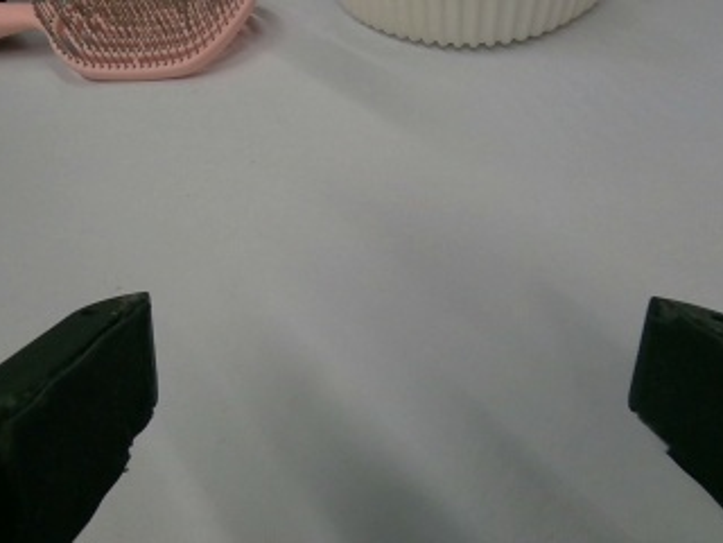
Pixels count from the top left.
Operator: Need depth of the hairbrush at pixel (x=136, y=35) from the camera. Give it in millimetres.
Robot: 260 mm
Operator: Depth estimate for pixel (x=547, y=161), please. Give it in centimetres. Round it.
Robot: 18 cm
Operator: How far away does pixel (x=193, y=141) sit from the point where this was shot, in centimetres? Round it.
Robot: 22 cm
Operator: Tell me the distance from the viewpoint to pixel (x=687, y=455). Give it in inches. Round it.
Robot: 3 in
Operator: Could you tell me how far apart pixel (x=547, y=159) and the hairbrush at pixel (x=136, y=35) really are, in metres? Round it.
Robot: 0.22 m
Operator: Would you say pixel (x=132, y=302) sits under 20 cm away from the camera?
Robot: yes
